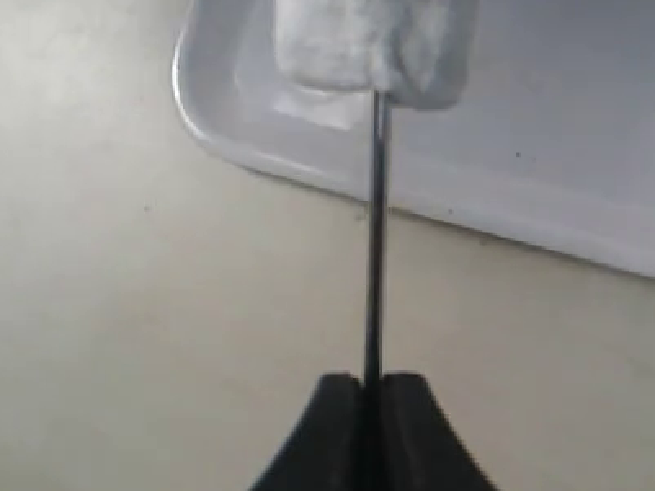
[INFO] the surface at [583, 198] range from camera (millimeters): 223
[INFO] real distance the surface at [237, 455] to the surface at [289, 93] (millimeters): 117
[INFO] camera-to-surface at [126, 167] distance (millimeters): 287
